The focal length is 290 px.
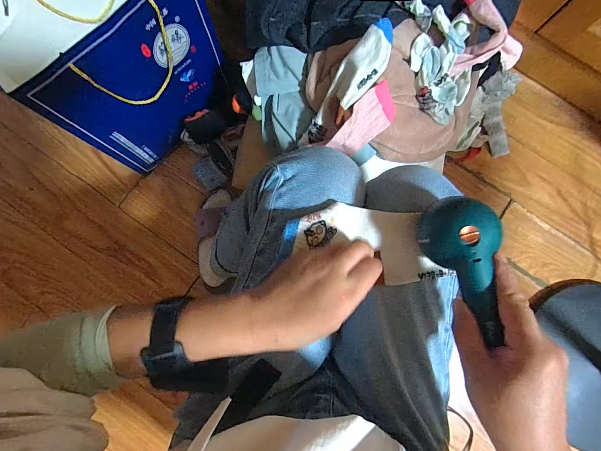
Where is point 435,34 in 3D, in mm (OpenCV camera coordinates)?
(218, -307, 468)

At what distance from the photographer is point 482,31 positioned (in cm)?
48.4

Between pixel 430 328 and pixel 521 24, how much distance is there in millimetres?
837

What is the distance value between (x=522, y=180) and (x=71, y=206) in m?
1.163

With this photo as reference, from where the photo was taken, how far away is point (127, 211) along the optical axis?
72.0cm

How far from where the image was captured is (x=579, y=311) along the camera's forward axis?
0.694 metres

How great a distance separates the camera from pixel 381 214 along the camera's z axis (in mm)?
322

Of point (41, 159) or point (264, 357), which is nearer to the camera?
point (264, 357)

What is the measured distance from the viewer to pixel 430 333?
0.326 metres

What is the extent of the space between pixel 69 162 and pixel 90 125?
31.3 centimetres

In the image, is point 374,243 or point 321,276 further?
point 374,243

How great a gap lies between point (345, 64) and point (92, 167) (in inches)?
26.33

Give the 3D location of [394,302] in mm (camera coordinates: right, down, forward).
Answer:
(105, 86, 322)

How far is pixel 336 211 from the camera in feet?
1.020

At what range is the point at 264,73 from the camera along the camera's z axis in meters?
0.503

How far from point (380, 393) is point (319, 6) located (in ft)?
1.897

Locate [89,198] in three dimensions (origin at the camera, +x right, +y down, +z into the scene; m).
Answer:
(-0.530, -0.067, 0.724)

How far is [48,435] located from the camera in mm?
180

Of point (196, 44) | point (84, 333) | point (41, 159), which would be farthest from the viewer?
point (41, 159)

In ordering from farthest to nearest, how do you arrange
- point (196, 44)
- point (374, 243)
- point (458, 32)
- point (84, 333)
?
1. point (196, 44)
2. point (458, 32)
3. point (374, 243)
4. point (84, 333)

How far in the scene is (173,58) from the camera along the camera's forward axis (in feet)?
1.766

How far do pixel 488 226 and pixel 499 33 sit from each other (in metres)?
0.381

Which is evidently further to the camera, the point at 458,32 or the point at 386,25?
the point at 458,32
